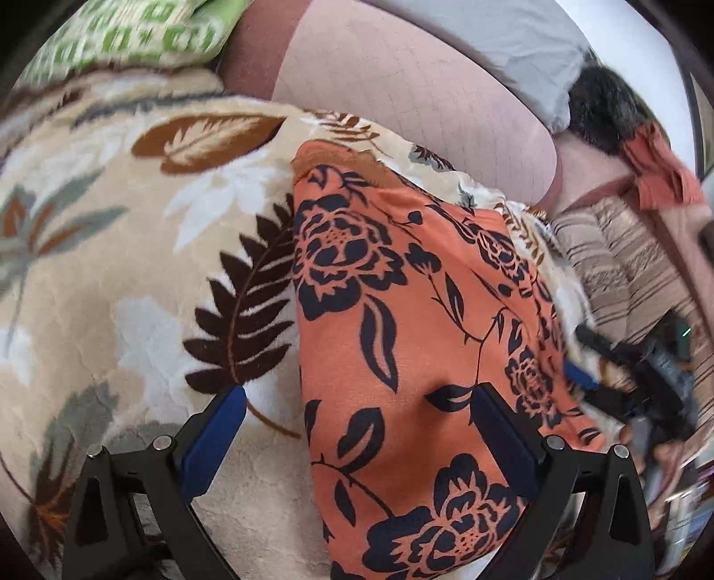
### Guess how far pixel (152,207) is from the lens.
around 0.142 m

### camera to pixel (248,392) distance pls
around 0.129 m

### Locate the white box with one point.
not in frame

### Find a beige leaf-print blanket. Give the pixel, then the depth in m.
(134,290), 0.117 m

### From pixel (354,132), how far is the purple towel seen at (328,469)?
not in frame

